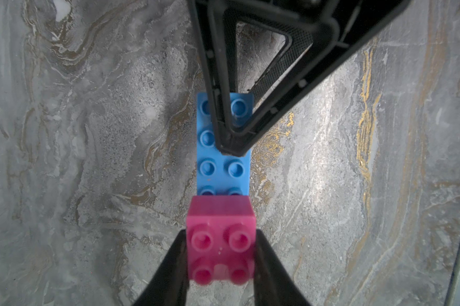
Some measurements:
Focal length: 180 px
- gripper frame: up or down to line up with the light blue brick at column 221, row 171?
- Up.
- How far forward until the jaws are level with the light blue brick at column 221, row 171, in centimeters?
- 2 cm.
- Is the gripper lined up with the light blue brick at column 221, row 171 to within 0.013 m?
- No.
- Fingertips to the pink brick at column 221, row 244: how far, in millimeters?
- 16 mm.
